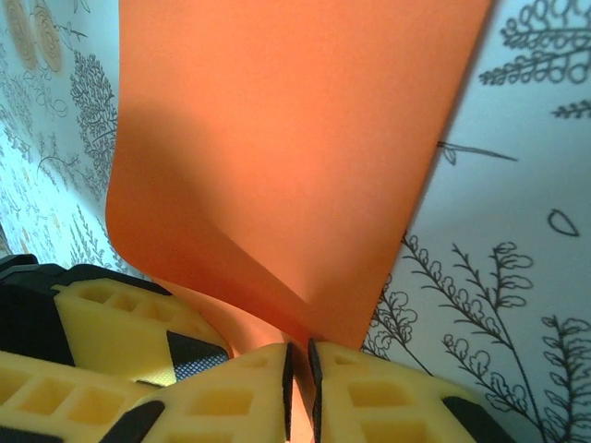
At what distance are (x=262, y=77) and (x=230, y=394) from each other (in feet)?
0.21

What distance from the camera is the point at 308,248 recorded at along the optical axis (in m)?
0.08

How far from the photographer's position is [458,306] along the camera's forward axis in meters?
0.06

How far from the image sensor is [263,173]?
0.282 ft

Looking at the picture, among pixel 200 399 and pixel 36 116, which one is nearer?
pixel 200 399

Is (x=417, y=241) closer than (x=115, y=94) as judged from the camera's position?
Yes

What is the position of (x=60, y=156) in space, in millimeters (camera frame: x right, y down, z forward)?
(-134, -36, 201)

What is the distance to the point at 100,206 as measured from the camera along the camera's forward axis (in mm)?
180

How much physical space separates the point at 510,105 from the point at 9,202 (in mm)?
489

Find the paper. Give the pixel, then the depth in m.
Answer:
(295, 139), 0.076 m

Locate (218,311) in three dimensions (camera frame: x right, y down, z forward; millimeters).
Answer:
(-27, 30, 121)

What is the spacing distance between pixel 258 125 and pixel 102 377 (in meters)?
0.08

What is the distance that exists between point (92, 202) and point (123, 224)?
0.186 ft

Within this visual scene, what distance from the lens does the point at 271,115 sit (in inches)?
3.10

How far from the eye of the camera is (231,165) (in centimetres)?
9.3

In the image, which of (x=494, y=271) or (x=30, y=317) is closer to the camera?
(x=494, y=271)

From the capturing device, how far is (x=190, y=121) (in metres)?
0.10

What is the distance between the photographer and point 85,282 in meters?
0.13
